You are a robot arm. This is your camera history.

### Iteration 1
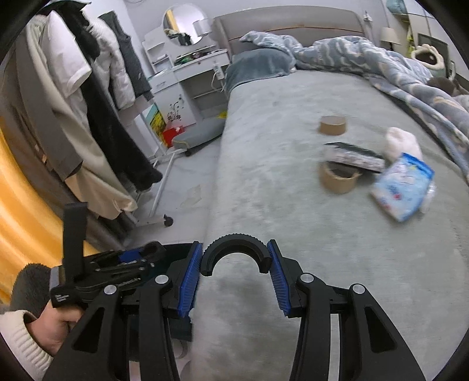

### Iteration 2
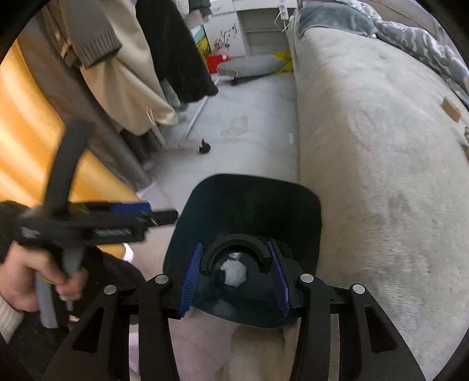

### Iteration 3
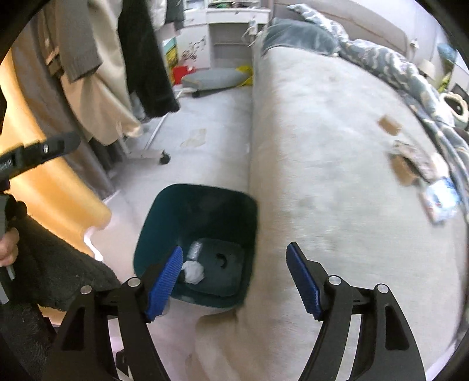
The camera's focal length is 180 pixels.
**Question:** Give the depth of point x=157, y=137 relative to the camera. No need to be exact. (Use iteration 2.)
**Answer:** Around 71 cm.

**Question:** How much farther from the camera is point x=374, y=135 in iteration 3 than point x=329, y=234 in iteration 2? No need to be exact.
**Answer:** 6 cm.

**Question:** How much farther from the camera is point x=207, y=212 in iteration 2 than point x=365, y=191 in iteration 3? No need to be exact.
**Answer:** 21 cm.

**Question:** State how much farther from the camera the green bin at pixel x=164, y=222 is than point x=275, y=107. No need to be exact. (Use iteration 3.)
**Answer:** Around 8 cm.

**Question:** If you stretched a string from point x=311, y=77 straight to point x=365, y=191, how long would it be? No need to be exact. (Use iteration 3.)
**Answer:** Around 36 cm.

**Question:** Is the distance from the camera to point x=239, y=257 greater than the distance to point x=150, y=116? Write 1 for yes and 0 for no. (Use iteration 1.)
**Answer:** 0

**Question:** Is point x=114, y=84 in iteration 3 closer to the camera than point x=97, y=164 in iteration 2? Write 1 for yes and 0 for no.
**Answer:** 1

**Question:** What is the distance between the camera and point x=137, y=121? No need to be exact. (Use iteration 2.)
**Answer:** Around 44 cm.

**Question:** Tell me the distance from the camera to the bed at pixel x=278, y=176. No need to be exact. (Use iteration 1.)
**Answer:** Around 24 cm.

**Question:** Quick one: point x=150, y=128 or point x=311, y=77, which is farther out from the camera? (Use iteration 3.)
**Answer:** Point x=150, y=128.

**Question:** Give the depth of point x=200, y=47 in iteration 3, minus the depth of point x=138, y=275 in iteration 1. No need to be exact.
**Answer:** 95 cm.

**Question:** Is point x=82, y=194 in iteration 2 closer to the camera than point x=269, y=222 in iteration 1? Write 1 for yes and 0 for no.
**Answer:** 0

